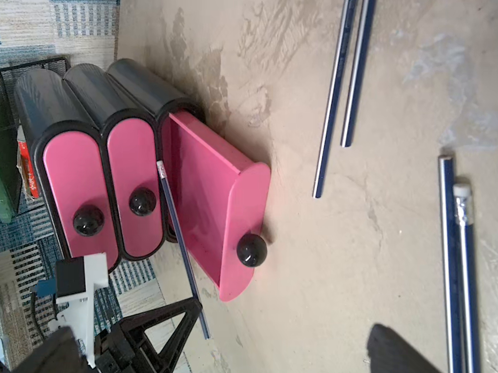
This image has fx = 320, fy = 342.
The shiny black ball knob at (251,246): nearer than 50 centimeters to the end effector's fingertips?
Answer:
yes
